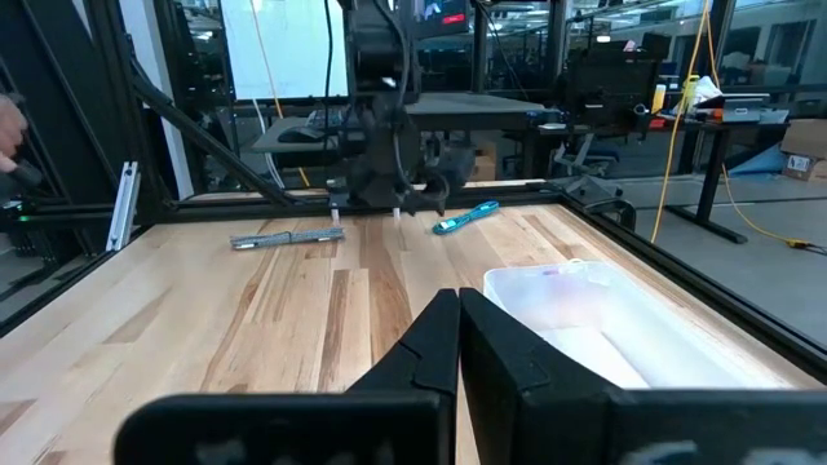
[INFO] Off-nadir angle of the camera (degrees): 67
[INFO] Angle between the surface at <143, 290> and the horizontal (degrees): 0
